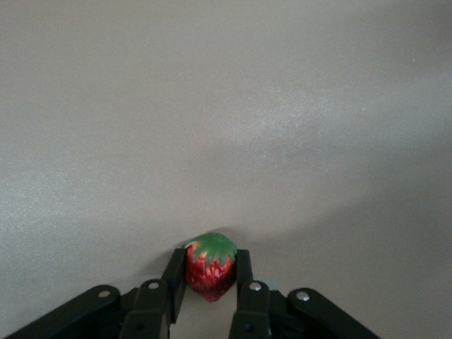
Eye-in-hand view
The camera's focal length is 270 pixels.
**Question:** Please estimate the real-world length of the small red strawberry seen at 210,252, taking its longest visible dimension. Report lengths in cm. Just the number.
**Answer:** 3.6

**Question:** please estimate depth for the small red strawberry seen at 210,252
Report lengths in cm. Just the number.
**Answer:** 14.4

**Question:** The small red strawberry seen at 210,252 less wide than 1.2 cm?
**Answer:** No

